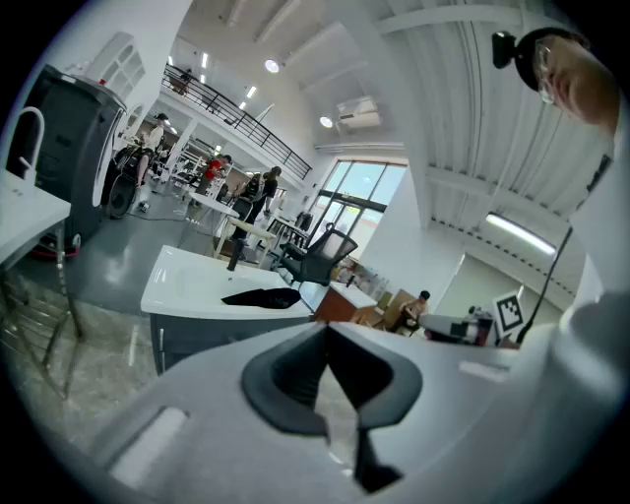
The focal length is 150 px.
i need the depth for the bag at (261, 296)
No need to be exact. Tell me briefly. It's 2ft away.
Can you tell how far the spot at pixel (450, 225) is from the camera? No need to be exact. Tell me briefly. It's 11ft away.
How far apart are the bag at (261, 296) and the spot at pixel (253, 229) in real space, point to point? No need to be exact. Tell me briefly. Roughly 2ft.
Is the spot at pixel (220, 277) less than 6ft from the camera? yes
